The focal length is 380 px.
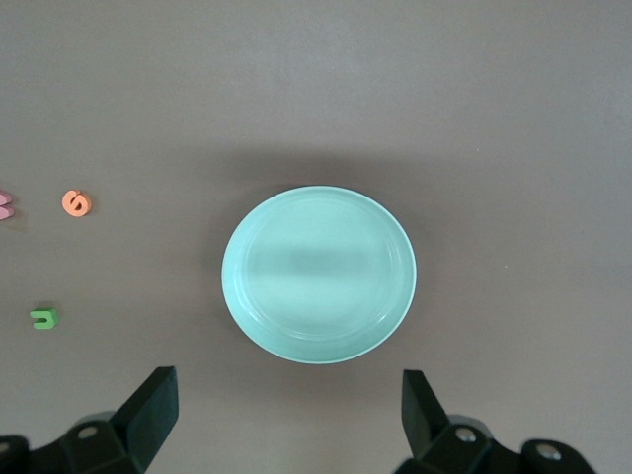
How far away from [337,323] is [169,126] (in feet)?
0.881

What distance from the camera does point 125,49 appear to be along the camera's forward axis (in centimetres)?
34.6

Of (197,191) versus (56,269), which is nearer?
(197,191)

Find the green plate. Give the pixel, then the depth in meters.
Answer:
[319,273], 0.412 meters

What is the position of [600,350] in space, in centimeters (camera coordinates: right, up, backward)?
(33.3, -13.1, -44.6)

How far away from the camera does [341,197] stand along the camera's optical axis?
37.6 centimetres

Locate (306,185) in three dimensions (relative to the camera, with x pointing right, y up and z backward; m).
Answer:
(-0.012, 0.054, -0.386)

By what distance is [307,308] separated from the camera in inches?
16.68

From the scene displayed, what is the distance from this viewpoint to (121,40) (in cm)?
34.4

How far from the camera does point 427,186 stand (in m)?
0.386

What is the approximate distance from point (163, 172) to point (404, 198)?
0.245 meters

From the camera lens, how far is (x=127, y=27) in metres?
0.341

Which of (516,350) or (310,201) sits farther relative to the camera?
(516,350)

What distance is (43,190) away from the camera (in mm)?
387

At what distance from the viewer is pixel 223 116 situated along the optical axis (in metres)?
0.365

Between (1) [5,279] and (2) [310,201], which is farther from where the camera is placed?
(1) [5,279]

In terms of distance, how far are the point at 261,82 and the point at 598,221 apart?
0.373 m

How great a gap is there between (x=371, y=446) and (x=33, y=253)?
1.512 ft
